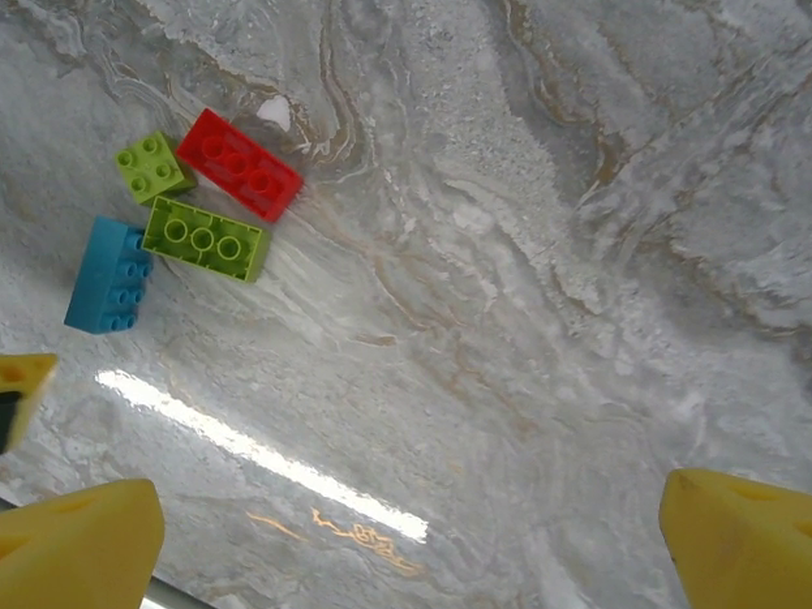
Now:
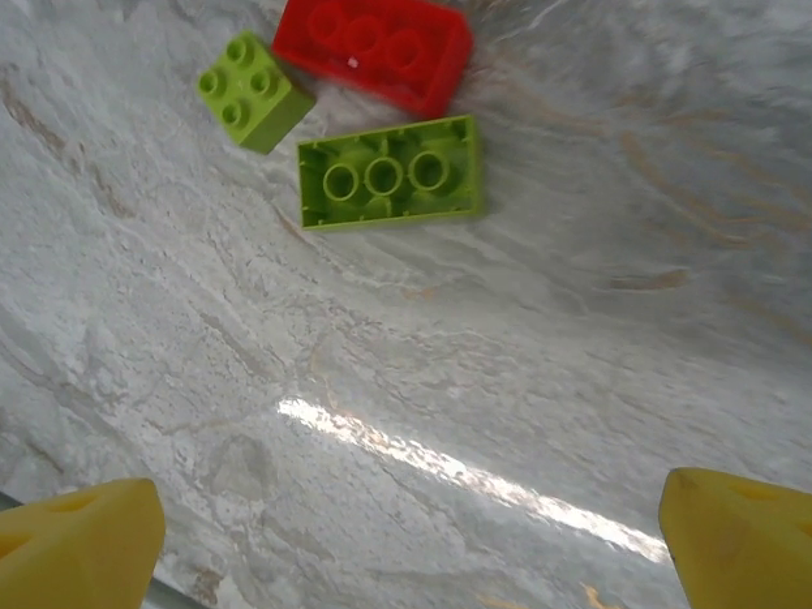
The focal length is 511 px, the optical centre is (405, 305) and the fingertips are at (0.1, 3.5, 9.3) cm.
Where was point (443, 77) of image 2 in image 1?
[280, 204]
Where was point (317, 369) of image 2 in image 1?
[165, 359]
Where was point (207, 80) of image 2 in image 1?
[124, 156]
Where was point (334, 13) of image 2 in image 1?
[221, 145]
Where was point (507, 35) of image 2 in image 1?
[325, 182]
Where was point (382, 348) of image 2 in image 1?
[213, 352]
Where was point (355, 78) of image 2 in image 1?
[226, 187]
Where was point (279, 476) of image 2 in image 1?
[123, 427]
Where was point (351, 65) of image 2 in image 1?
[225, 179]
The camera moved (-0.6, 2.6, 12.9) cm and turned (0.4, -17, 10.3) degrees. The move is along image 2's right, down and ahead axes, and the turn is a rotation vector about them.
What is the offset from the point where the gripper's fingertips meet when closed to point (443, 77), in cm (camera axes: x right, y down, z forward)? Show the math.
Match in image 1: (280, 204)
Lens distortion: small
Without the rotation = (280, 204) rotated by (-0.4, 17, -10.3) degrees = (418, 221)
Disparity in y = 221 - 77 = 144 px
Pixels from centre = 221 - 305 = -84 px
Depth = (focal length * move down - pixels from centre * move ahead) / disparity = (511 * 2.6 - (-84) * 12.9) / 144 = (1328.6 - (-1083.6)) / 144 = 2412.2 / 144 = 16.8 cm
Right of the camera = (x - centre x) * depth / focal length = (443 - 405) * 16.8 / 511 = 1.2 cm
Down from the camera = (y - centre y) * depth / focal length = (77 - 305) * 16.8 / 511 = -7.5 cm
Offset = (right, down, depth) - fingertips = (1.2, -7.5, 16.8) - (0.1, 3.5, 9.3) = (1.1, -11.0, 7.5) cm
Between the fingers? no
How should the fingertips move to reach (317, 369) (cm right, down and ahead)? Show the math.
Match in image 1: (165, 359)
Lens distortion: small, but there's too little parallax to triangulate reliably
Estimated depth ≈ 21.0 cm
Right of the camera = (x - centre x) * depth / focal length = (317 - 405) * 21.0 / 511 = -3.6 cm
Down from the camera = (y - centre y) * depth / focal length = (369 - 305) * 21.0 / 511 = 2.6 cm
Offset = (right, down, depth) - fingertips = (-3.6, 2.6, 21.0) - (0.1, 3.5, 9.3) = (-3.7, -0.9, 11.7) cm
Between the fingers? no
